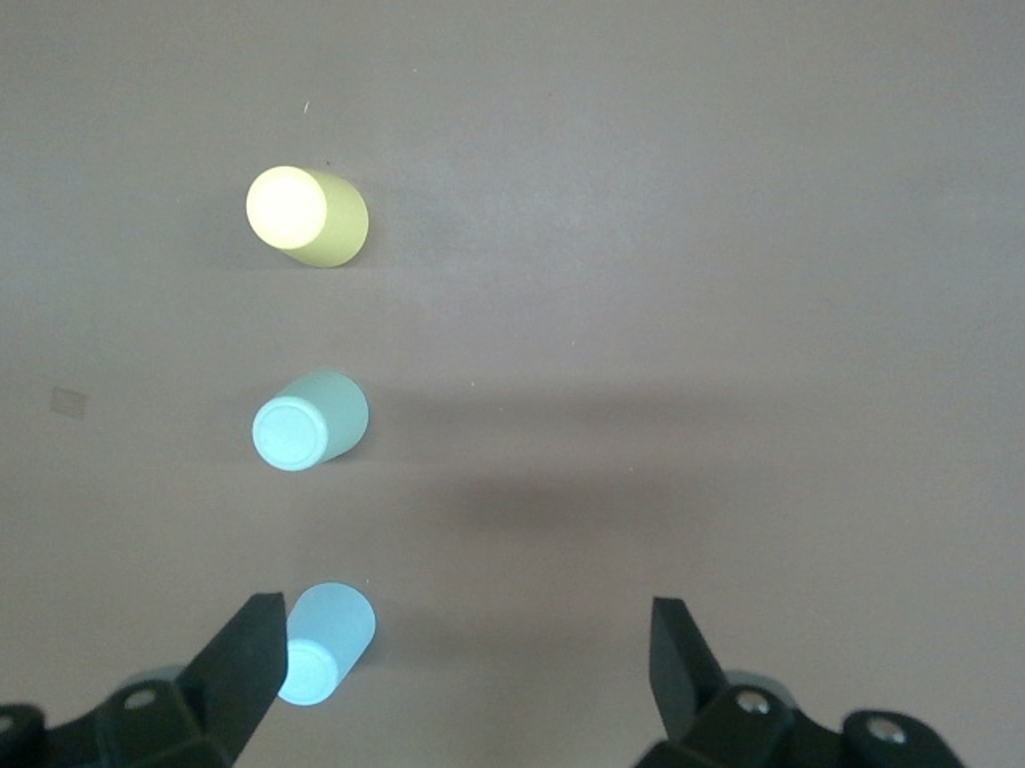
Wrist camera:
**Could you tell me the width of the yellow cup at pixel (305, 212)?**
2.5 inches

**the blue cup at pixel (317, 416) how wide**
2.5 inches

